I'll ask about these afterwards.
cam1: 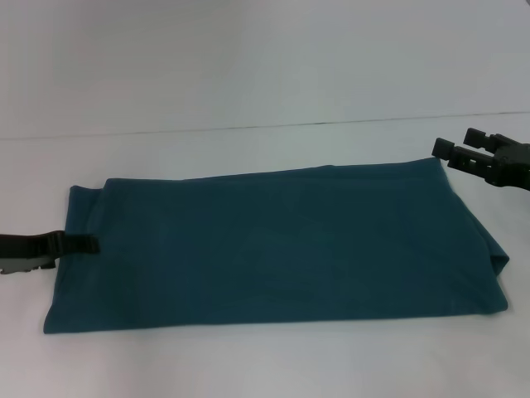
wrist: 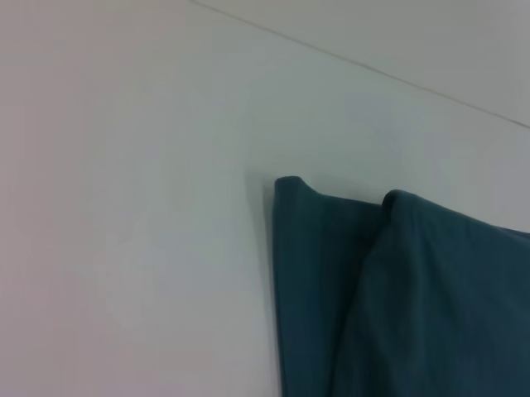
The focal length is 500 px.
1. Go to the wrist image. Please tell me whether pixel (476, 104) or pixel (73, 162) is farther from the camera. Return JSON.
{"result": "pixel (476, 104)"}
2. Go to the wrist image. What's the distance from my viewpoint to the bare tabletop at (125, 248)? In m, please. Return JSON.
{"result_m": 0.208}
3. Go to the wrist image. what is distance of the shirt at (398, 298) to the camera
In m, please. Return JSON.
{"result_m": 0.234}
